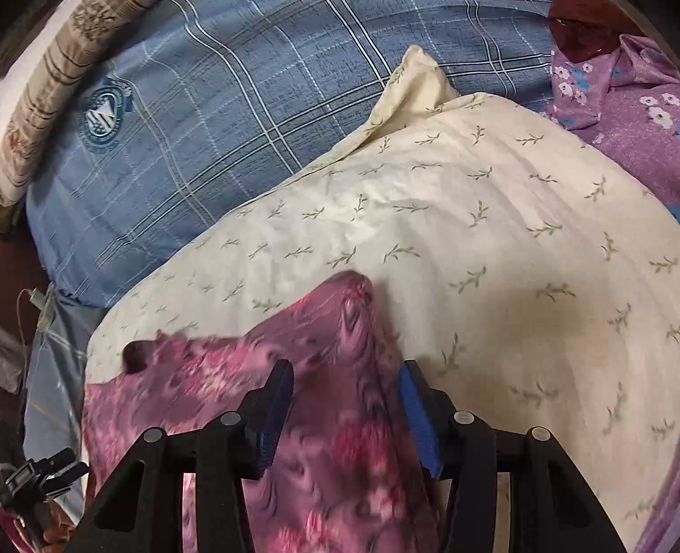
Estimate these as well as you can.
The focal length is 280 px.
the point at (263, 312) distance to camera (centimeters) = 22.1
the point at (143, 389)–the point at (124, 369) distance (centimeters) = 8.2
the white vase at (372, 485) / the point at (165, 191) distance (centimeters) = no white vase in this image
blue checked pillow pixel = (249, 101)
